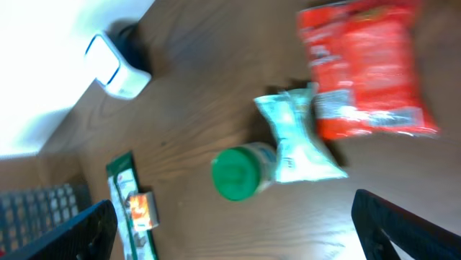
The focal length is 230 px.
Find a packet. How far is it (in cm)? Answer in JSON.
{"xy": [306, 163], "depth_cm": 28.9}
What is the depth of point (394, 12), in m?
0.219
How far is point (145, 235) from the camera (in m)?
0.526
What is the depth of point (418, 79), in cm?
24.5
